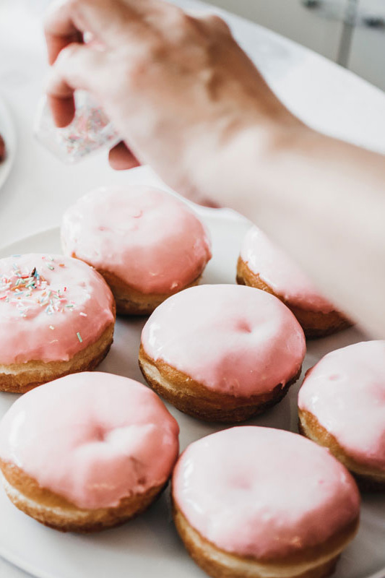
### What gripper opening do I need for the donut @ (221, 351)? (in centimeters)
My estimate is 8 cm.

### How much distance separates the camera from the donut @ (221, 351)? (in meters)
I'd say 0.48 m.

